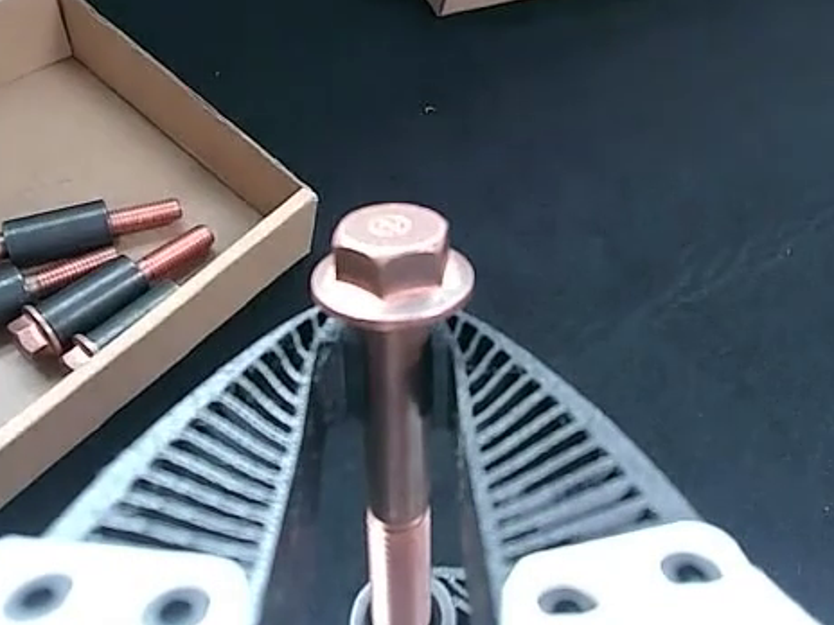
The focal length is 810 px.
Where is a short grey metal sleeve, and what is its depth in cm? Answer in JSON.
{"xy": [38, 237], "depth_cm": 37.2}
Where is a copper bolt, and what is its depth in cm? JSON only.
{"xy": [390, 281], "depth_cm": 11.8}
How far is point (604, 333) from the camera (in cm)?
42.2
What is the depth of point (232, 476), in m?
0.093
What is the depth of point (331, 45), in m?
0.521
